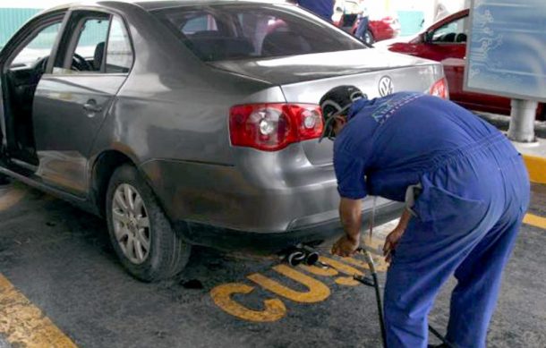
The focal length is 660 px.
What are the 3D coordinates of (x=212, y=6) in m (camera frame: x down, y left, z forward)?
(-0.96, 0.35, 3.80)

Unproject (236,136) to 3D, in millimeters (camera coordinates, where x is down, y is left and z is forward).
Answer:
(-163, 158, 2869)

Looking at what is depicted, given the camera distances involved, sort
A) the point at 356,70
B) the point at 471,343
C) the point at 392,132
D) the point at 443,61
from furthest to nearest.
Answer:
1. the point at 443,61
2. the point at 356,70
3. the point at 471,343
4. the point at 392,132

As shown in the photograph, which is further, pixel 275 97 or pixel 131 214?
pixel 131 214

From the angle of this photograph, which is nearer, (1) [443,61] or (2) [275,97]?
(2) [275,97]

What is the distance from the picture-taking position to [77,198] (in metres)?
3.86

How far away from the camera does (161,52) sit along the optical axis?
3.27 metres

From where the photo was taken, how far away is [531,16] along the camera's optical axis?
573 centimetres

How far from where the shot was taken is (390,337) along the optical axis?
2373 mm

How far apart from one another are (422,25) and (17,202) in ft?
68.7

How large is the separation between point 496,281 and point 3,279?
2597 millimetres

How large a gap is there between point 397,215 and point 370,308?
488 millimetres

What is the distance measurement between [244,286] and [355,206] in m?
1.33

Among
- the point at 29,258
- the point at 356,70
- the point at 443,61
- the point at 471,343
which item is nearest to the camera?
the point at 471,343

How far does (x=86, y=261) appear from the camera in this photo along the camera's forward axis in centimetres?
387

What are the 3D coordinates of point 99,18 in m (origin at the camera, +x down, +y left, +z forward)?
(-0.90, 1.00, 3.82)

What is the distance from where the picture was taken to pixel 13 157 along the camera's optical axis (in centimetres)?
461

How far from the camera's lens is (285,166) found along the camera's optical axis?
2.87 m

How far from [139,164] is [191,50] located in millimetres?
613

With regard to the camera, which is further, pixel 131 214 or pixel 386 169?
pixel 131 214

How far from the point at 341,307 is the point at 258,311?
1.35ft

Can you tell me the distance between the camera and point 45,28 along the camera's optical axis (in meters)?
4.30

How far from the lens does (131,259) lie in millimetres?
3570
